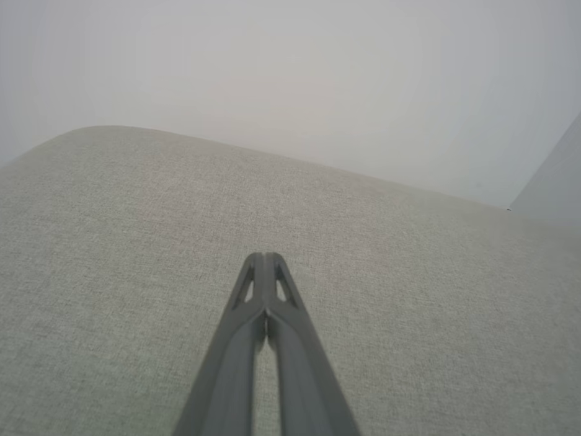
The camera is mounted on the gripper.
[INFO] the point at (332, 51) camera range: 0.579 m
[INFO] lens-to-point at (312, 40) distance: 0.569 m
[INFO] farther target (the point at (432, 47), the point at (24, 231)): the point at (432, 47)
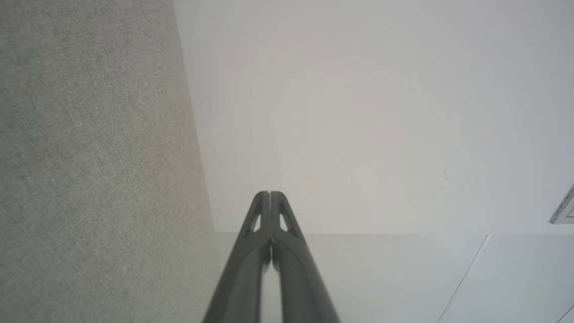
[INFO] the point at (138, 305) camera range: 0.222 m
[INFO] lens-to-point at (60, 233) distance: 0.142 m
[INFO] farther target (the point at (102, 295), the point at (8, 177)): the point at (102, 295)
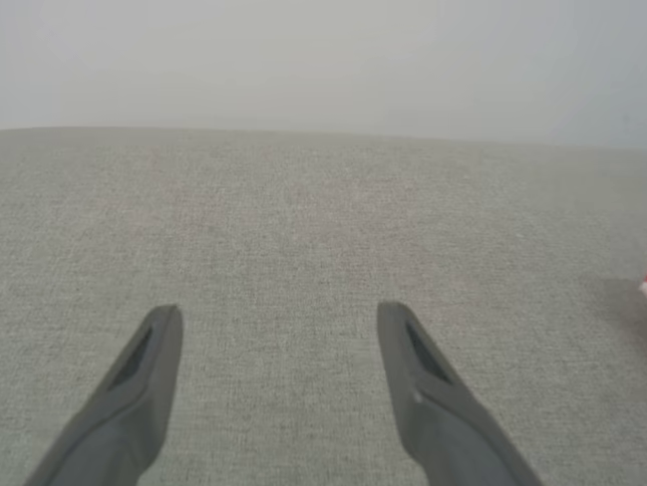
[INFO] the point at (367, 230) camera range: 0.293 m
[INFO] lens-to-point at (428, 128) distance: 0.674 m
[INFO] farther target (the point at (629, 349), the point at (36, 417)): the point at (629, 349)
